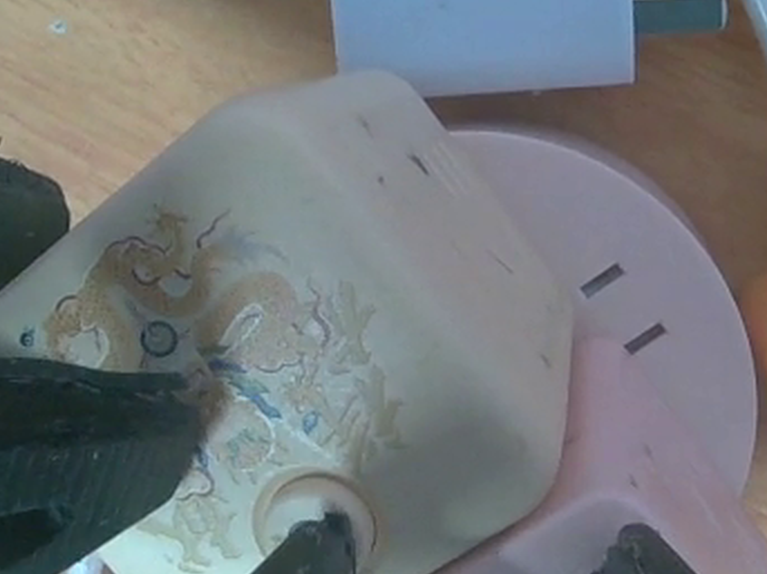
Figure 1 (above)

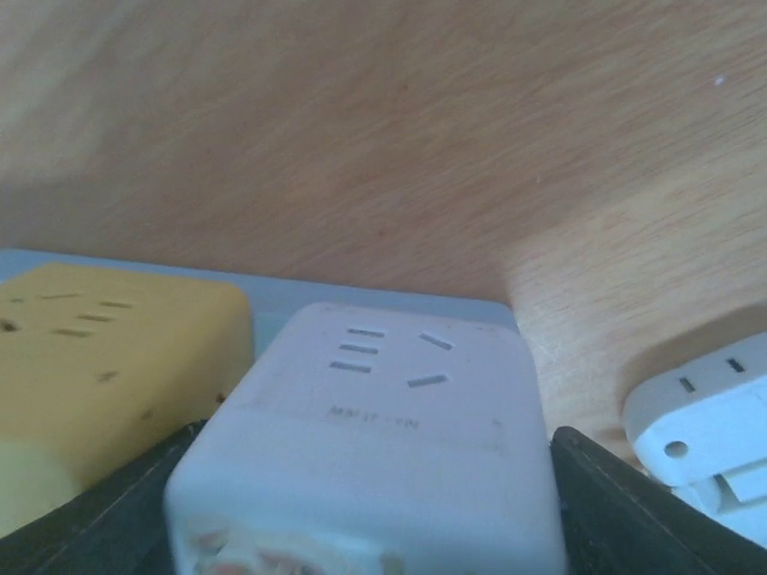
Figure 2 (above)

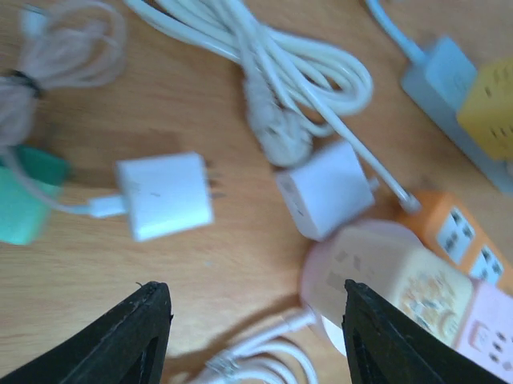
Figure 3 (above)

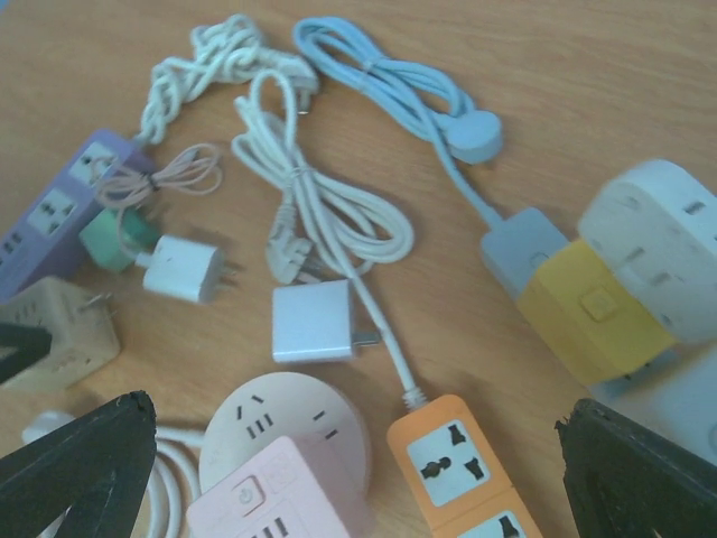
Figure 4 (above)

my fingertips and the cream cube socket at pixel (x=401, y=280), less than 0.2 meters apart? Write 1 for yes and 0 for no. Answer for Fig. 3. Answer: 1
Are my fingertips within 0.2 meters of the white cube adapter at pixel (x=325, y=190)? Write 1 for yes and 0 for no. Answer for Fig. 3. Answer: 1
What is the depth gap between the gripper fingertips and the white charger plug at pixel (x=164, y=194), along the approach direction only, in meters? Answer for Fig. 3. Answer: 0.073
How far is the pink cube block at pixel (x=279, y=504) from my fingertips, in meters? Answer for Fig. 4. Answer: 0.121
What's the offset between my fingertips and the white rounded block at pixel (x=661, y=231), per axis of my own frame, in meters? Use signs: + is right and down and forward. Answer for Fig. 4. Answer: 0.106, -0.016, 0.072
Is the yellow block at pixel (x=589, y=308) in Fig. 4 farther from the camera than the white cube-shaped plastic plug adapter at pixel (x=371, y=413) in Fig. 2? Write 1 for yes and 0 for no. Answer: 1
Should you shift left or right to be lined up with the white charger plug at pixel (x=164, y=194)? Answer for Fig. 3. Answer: left
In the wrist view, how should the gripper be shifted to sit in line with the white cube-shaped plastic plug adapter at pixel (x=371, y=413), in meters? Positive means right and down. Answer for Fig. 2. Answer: -0.002, -0.018
